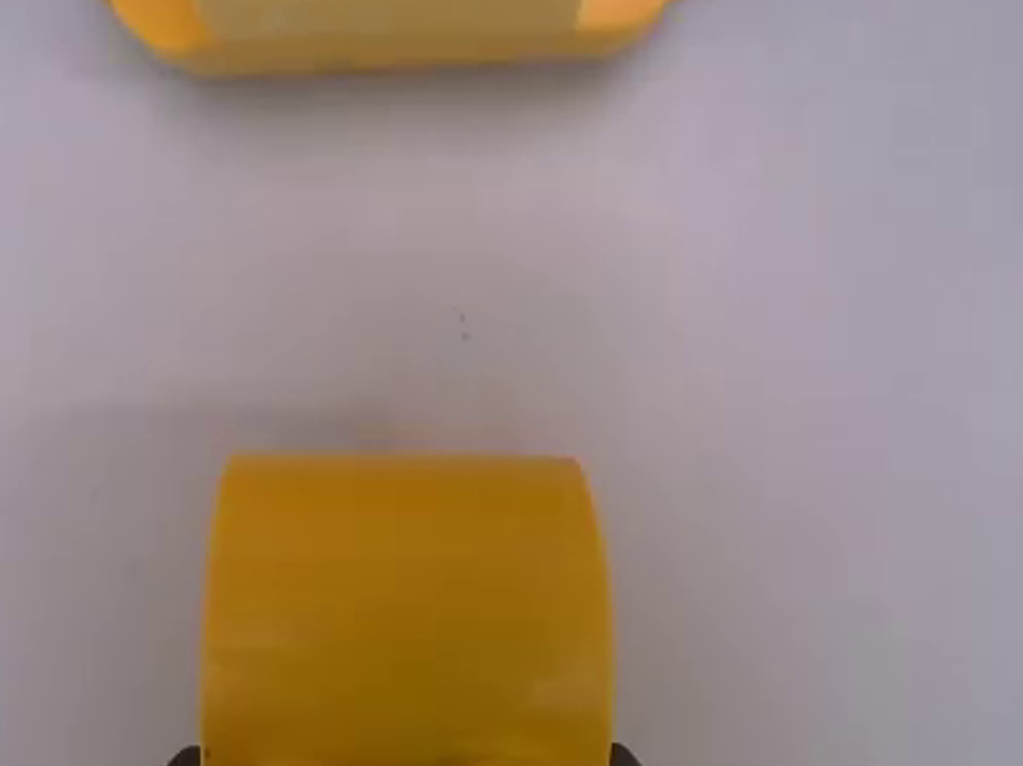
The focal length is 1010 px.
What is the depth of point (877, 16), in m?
0.105
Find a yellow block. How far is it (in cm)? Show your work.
Position in the image: (409, 705)
Endpoints: (204, 754), (607, 754)
Apparent span = 607 - 204 = 403 px
Real span ≈ 3.1 cm
Depth = focal length × real span / apparent span = 1010 × 3.1 / 403 = 7.8 cm
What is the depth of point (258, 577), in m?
0.081
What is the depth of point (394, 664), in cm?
7.7
